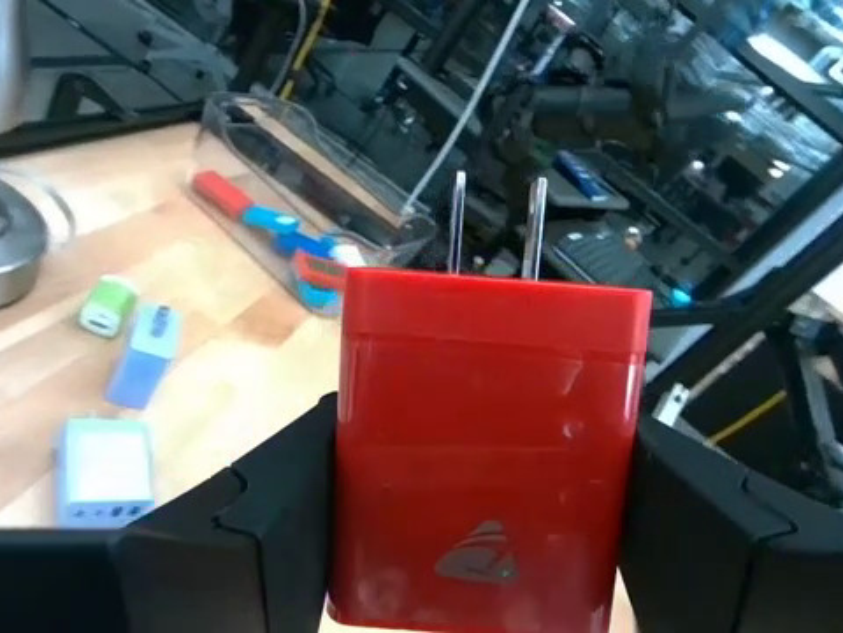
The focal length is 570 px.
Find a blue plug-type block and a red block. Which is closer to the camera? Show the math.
Blue plug-type block: pixel (155, 334), depth ≈ 37.1 cm
Red block: pixel (490, 363), depth ≈ 8.2 cm
Compare the depths: 8.2 < 37.1
Answer: red block
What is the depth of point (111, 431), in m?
0.337
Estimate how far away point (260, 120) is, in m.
0.795
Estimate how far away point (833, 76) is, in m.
3.106
